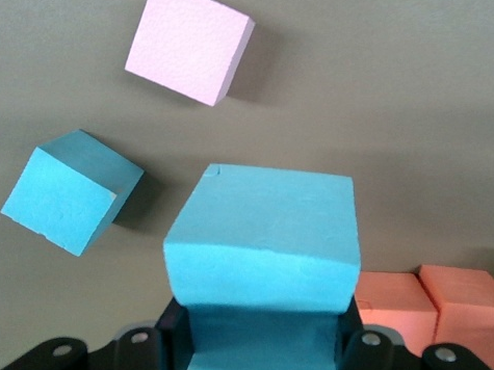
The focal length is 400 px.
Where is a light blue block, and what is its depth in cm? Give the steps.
Pixel: (261, 237)
Edge pixels: (168, 234), (358, 243)
Size in pixels = √((358 − 168)² + (243 − 234)²) = 190 px
Physical size ≈ 6.1 cm
Depth = focal length × physical size ÷ size in pixels = 400 × 6.1 ÷ 190 = 12.8 cm
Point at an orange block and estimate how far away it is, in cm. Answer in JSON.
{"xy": [478, 319], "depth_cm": 31.4}
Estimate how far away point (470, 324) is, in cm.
31.5
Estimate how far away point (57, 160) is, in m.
0.270
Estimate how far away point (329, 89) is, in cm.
31.8
